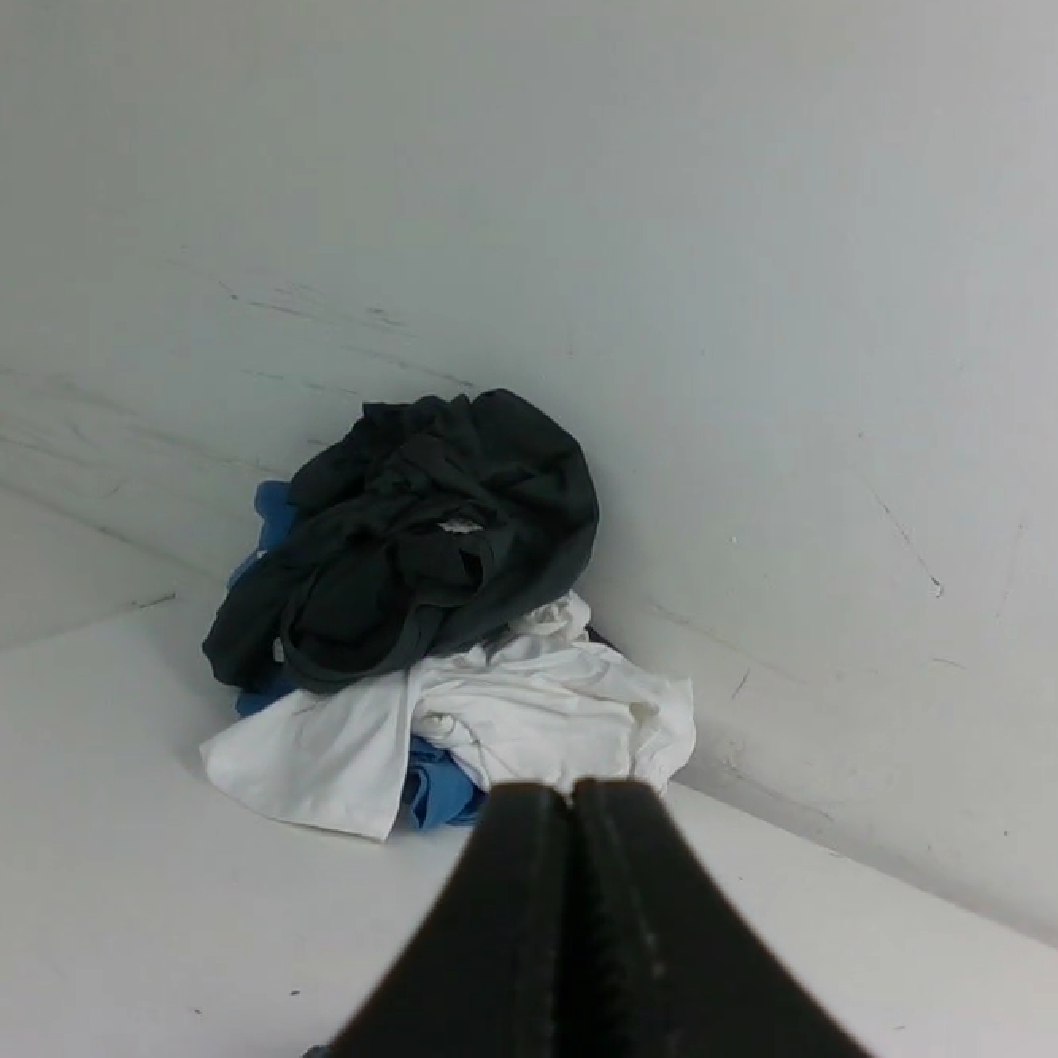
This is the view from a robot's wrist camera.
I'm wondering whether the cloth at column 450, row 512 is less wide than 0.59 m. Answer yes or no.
Yes.
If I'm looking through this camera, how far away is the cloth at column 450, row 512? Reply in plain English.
The camera sees the cloth at column 450, row 512 at a depth of 0.920 m.
